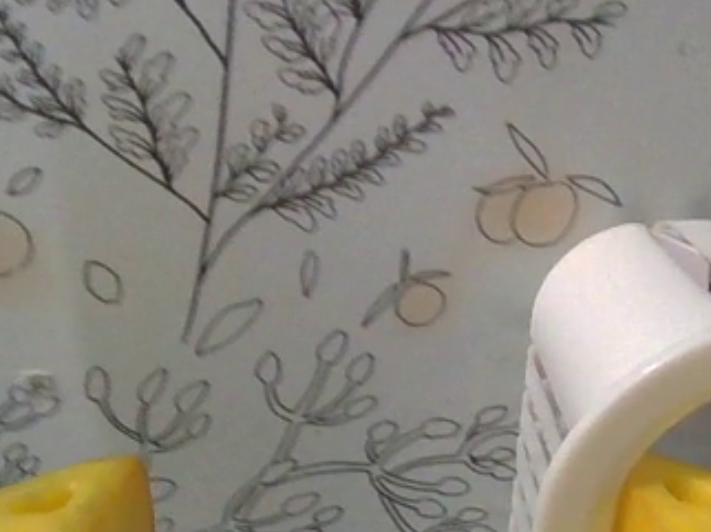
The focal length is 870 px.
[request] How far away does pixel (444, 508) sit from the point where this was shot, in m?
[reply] 0.136
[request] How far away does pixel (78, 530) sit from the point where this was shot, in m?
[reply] 0.076
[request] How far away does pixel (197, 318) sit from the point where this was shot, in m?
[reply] 0.115
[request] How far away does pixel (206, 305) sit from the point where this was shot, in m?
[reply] 0.114
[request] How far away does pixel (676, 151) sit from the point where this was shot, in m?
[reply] 0.110
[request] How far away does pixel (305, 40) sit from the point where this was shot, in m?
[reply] 0.098
